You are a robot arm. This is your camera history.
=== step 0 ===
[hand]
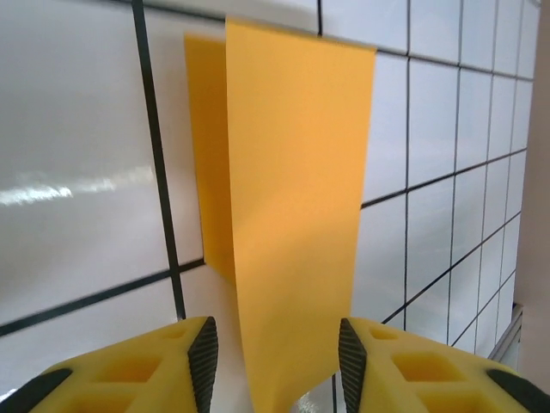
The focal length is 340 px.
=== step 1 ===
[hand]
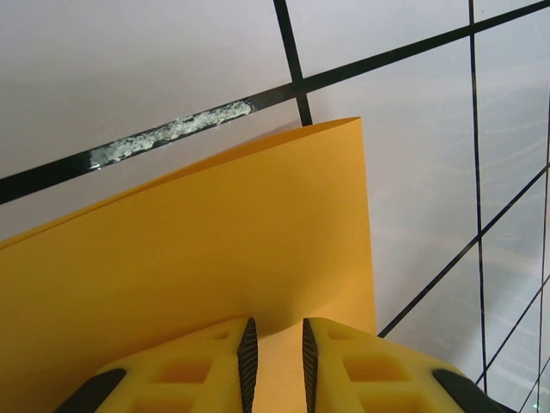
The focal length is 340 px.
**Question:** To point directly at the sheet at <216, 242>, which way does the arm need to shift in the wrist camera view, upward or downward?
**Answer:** Shift up.

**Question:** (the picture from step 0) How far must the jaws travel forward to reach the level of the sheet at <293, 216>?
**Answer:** 6.9 cm along the approach axis.

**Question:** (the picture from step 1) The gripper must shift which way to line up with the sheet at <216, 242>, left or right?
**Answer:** It's left for the sheet at <216, 242>.

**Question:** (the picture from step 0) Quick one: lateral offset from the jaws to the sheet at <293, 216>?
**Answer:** 0.7 cm right, roughly.

